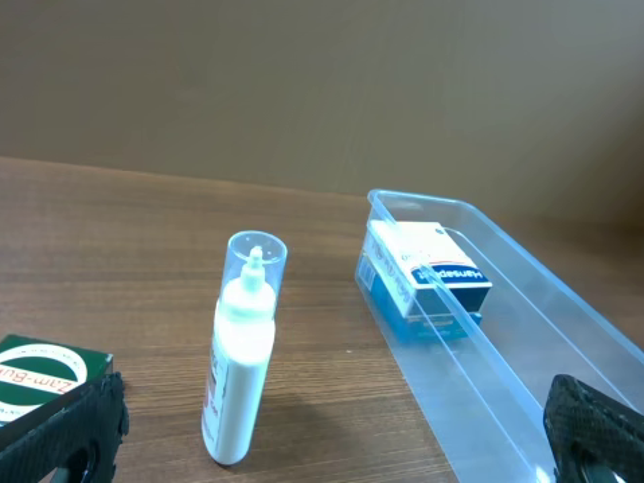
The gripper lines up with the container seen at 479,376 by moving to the right.
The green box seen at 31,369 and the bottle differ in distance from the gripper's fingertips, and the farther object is the green box.
